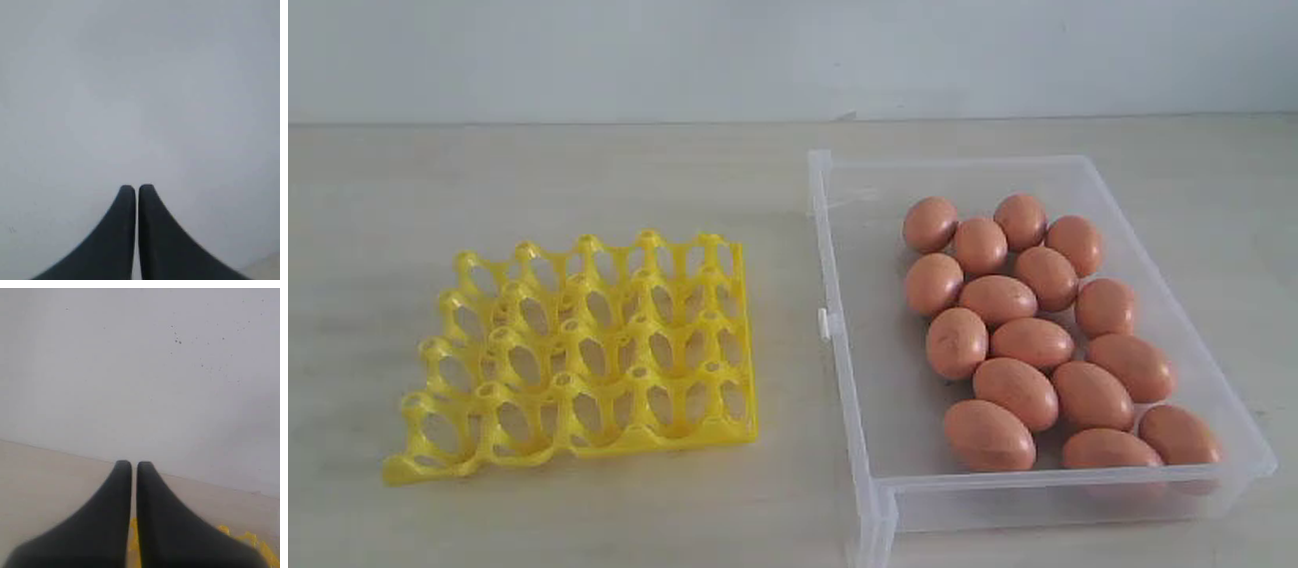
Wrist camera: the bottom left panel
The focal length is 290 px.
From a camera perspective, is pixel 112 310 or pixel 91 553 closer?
pixel 91 553

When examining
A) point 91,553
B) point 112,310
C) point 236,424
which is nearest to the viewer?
point 91,553

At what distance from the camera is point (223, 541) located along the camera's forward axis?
2.50 inches

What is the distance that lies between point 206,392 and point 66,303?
0.356m

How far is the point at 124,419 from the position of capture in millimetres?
686

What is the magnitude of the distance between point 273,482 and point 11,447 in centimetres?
64.3

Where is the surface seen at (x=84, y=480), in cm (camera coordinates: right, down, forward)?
(-11.5, 10.9, 60.7)

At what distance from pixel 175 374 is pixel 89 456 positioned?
0.977ft

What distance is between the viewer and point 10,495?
503 millimetres

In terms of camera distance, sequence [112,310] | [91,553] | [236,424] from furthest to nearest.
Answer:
1. [236,424]
2. [112,310]
3. [91,553]

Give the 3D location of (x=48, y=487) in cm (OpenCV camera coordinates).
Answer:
(-17.5, 11.2, 55.4)

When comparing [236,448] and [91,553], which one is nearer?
[91,553]

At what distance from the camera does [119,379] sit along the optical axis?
646 millimetres

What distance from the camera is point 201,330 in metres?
0.590

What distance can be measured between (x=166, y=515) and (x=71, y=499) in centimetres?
48.2

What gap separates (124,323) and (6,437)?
0.401m

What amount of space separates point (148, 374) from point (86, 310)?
0.184 metres

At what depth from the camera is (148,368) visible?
632 millimetres

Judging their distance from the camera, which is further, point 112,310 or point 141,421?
point 141,421

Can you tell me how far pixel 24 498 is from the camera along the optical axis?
1.657 feet

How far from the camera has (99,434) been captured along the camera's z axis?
701 millimetres

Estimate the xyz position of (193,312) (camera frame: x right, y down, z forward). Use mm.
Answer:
(109, -234, 576)

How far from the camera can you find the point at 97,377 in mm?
646
